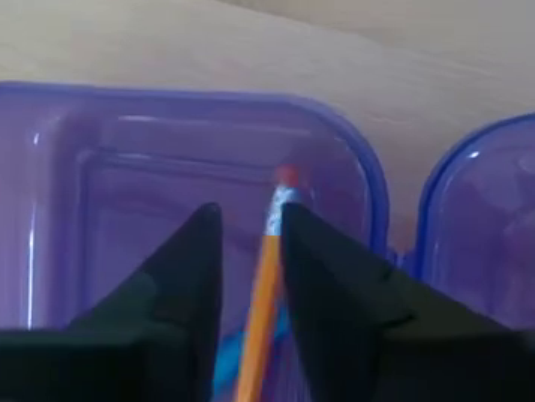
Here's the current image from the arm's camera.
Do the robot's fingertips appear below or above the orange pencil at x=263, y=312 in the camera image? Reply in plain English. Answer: In the camera image, the robot's fingertips are above the orange pencil at x=263, y=312.
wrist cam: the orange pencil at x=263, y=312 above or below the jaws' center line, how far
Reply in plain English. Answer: The vertical component of the orange pencil at x=263, y=312's offset from the gripper axis, in the wrist image, is 0.028 meters down.
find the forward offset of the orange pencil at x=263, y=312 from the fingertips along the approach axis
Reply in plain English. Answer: Depth-wise, along the approach, the orange pencil at x=263, y=312 lies in front of the fingers by 0.006 meters.
